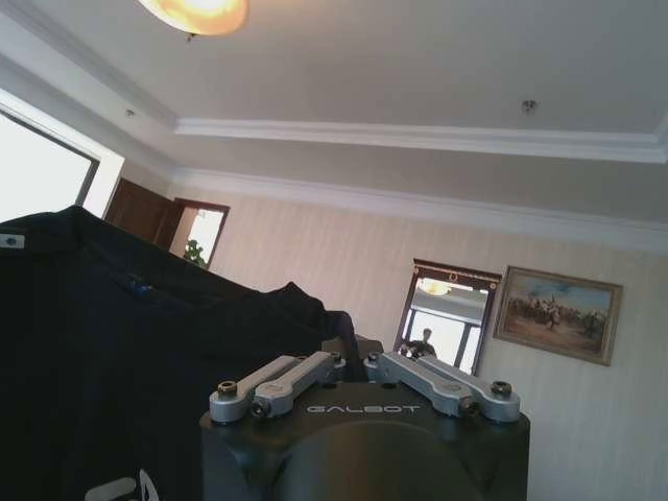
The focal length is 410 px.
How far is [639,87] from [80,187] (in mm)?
4705

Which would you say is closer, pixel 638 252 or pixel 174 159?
pixel 638 252

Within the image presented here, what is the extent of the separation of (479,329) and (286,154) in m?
2.250

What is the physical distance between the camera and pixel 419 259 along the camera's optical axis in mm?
3572

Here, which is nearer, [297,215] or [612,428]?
[612,428]

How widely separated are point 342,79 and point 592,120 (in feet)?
4.767

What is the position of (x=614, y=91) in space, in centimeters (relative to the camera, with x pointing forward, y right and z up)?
(200.3, 141.2, 79.9)

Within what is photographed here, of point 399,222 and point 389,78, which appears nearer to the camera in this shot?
point 389,78

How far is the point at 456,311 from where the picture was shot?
338.2cm

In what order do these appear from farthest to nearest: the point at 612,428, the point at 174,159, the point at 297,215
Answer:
the point at 174,159 → the point at 297,215 → the point at 612,428

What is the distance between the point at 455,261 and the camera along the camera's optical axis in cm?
354.2

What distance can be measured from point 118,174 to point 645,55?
181.88 inches

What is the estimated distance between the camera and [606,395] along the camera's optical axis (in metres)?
2.845

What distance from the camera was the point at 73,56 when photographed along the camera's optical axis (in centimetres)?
294.0

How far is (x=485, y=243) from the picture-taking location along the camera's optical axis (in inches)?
136.85

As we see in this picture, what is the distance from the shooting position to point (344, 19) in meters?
2.023

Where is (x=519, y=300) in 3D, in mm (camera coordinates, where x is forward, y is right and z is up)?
(3233, 1513, -376)

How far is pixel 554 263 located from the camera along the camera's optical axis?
3.209m

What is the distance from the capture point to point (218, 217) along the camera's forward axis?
191.41 inches

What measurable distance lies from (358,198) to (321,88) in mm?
1537

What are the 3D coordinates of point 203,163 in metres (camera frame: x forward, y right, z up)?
(4.747, -1.459, 1.040)

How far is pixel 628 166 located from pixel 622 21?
1031 millimetres

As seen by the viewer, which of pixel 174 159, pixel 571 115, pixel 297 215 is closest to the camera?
pixel 571 115
